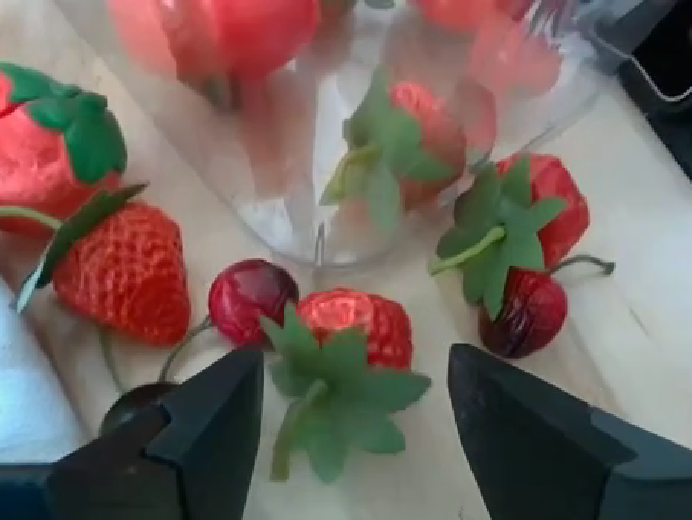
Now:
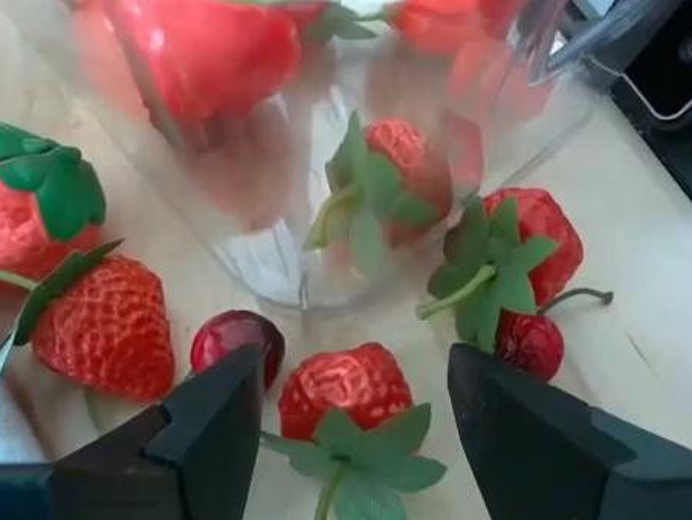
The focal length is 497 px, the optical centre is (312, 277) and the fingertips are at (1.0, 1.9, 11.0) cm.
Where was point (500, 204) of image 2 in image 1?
[512, 167]
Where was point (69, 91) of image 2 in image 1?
[90, 49]
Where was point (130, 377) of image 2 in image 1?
[149, 318]
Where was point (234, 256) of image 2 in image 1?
[250, 211]
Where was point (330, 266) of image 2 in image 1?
[345, 224]
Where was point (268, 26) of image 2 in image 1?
out of view
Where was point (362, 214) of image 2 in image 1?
[379, 172]
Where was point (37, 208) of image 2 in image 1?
[65, 149]
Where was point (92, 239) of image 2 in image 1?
[115, 185]
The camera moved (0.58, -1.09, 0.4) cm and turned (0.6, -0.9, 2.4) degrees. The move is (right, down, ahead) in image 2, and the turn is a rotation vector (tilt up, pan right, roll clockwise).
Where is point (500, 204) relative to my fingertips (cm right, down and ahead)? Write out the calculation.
In image 1: (512, 167)
Lens distortion: small
Corrected for the turn = (512, 167) rotated by (-0.6, 0.9, -2.4) degrees = (516, 163)
Shift in y = 163 - 204 = -41 px
Pixels from centre = 163 - 277 = -114 px
Depth = (focal length * move down - pixels from centre * move ahead) / shift = (497 * (-1.09) - (-114) * 0.4) / (-41) = (-541.73 - (-45.6)) / (-41) = -496.13 / (-41) = 12.1 cm
Right of the camera = (x - centre x) * depth / focal length = (500 - 312) * 12.1 / 497 = 4.6 cm
Down from the camera = (y - centre y) * depth / focal length = (204 - 277) * 12.1 / 497 = -1.8 cm
Offset = (right, down, depth) - fingertips = (4.6, -1.8, 12.1) - (1.0, 1.9, 11.0) = (3.6, -3.7, 1.1) cm
Between the fingers? no
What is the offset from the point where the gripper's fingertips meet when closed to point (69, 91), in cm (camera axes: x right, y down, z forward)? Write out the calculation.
In image 1: (90, 49)
Lens distortion: small
Corrected for the turn = (90, 49) rotated by (-0.6, 0.9, -2.4) degrees = (91, 66)
Shift in y = 66 - 91 = -25 px
Pixels from centre = 66 - 277 = -211 px
Depth = (focal length * move down - pixels from centre * move ahead) / shift = (497 * (-1.09) - (-211) * 0.4) / (-25) = (-541.73 - (-84.4)) / (-25) = -457.33 / (-25) = 18.3 cm
Right of the camera ≈ -9.1 cm
Down from the camera ≈ -6.9 cm
Offset = (right, down, depth) - fingertips = (-9.1, -6.9, 18.3) - (1.0, 1.9, 11.0) = (-10.1, -8.8, 7.3) cm
Between the fingers? no
